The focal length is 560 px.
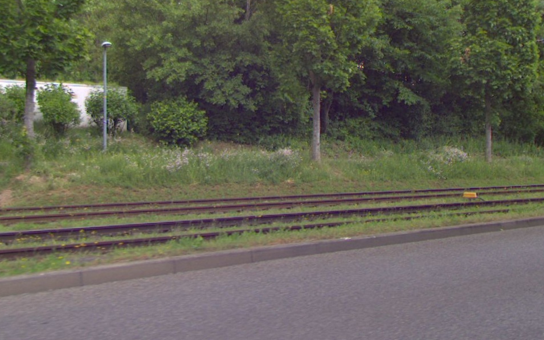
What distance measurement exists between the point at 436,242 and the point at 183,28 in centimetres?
1702

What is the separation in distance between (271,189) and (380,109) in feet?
55.4

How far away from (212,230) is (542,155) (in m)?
25.2

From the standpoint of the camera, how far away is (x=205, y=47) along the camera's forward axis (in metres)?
23.7

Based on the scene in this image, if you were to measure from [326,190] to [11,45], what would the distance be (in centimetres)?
960

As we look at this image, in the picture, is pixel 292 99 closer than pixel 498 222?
No

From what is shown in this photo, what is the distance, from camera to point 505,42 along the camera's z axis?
2487 cm

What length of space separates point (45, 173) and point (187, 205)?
4.31 metres

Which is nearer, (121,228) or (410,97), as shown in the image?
(121,228)

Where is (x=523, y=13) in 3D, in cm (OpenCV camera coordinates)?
(1100, -659, 2485)

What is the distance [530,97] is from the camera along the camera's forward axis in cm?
3464

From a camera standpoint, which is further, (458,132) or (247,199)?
(458,132)

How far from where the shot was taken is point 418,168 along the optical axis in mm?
22189

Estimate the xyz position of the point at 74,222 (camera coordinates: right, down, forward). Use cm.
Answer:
(-332, 84, 934)

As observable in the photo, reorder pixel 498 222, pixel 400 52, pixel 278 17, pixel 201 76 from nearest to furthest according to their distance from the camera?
pixel 498 222 → pixel 278 17 → pixel 201 76 → pixel 400 52

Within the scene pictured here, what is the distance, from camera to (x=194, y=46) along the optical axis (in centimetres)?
2244

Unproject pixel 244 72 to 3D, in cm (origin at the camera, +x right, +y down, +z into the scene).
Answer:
(-121, -399, 2365)

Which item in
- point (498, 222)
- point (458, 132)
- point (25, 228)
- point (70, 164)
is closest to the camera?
point (25, 228)

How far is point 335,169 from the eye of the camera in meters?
19.9

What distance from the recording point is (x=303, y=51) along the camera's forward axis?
2041 cm

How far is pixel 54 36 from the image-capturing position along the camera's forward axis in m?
14.4

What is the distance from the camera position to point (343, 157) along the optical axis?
2124 centimetres

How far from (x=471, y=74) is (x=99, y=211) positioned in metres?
18.4
